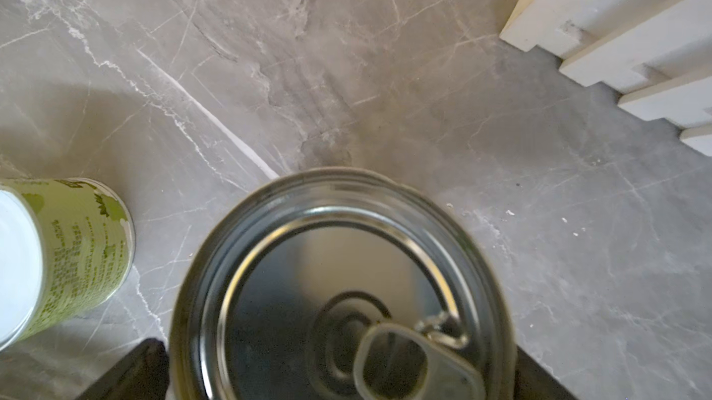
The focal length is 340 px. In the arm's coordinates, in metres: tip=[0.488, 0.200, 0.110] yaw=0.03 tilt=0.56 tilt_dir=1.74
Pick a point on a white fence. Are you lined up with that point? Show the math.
White fence: pixel (665, 18)
Spot straight below the gripper: (337, 276)
Offset right in the image ≈ 0.127 m
Offset up in the image ≈ 0.107 m
Image right, in the arm's axes = (cos(yaw), sin(yaw)) = (cos(0.03), sin(0.03)) = (1.000, 0.030)
Image up, in the arm's axes = (-sin(yaw), cos(yaw)) = (-0.030, 1.000)
Move = offset right · image right + offset up · image up = 0.127 · (1.000, 0.030) + 0.107 · (-0.030, 1.000) = (0.124, 0.111) m
Target = tip + move = (0.488, 0.200) + (0.124, 0.111) = (0.612, 0.311) m
Distance to move = √(0.124² + 0.111²) = 0.166 m
Lined up (within 0.02 m)? 0.166 ≥ 0.02, so no
